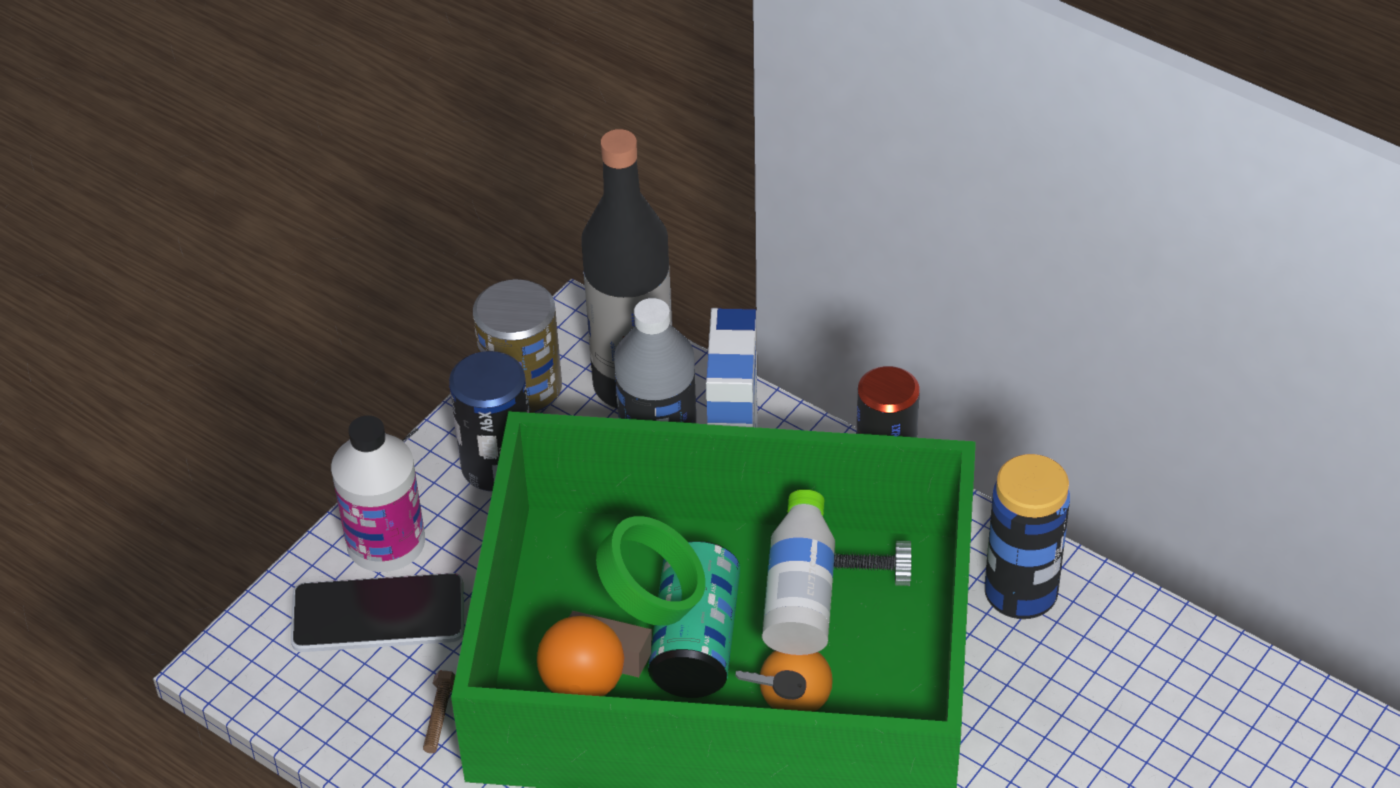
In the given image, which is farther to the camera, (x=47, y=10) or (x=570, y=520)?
(x=47, y=10)

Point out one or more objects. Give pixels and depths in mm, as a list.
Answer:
- phone (377, 612): 2328 mm
- key (779, 683): 2198 mm

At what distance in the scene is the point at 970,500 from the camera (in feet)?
7.39

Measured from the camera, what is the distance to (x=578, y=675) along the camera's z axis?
2.15 m

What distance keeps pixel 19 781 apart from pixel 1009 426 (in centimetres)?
126.3

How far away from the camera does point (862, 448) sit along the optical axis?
229.9 centimetres

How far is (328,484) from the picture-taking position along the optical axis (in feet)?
11.53

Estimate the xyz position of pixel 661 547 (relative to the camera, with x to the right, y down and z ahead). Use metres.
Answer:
(-0.032, 0.128, 2.262)

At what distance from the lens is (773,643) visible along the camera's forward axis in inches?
86.98

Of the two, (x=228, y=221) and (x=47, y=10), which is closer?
(x=228, y=221)

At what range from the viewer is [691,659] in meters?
2.22

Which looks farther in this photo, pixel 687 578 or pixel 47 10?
pixel 47 10

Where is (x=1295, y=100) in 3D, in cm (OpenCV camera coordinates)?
(87.0, -42.9, 396.0)

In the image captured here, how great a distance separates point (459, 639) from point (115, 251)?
5.469 ft

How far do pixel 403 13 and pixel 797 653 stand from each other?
2.14 meters

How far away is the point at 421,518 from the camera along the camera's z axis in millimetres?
2365

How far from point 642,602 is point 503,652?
173mm

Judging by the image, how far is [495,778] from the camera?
2211mm
